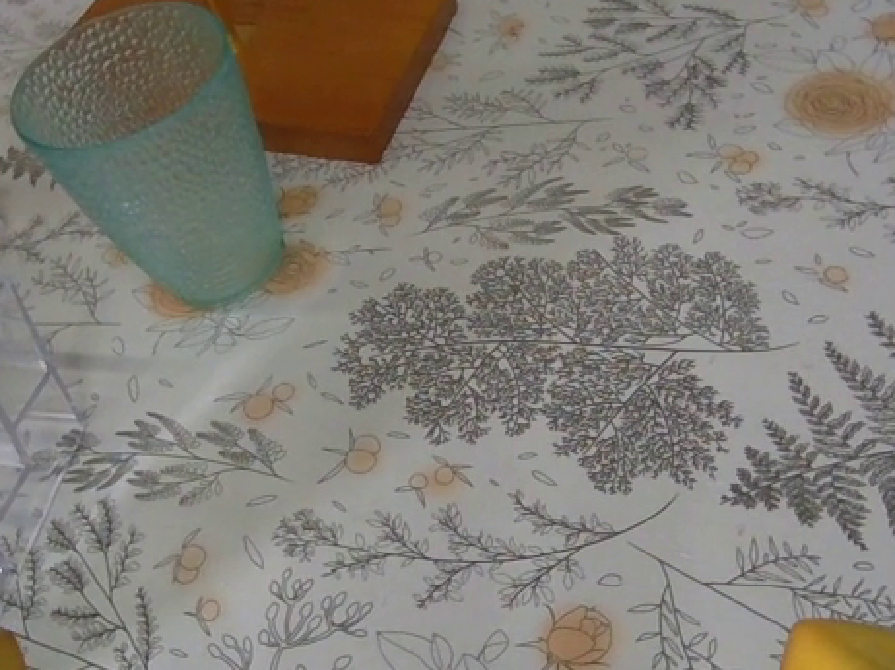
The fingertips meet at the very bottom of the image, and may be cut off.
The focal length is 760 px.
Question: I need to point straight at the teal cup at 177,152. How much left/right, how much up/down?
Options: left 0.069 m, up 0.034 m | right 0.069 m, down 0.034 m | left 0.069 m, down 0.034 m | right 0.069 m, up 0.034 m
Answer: left 0.069 m, up 0.034 m

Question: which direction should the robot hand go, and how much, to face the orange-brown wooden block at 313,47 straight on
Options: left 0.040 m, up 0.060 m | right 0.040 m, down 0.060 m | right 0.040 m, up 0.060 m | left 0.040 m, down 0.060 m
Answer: left 0.040 m, up 0.060 m

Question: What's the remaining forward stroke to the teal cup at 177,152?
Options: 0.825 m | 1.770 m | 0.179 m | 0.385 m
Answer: 0.179 m

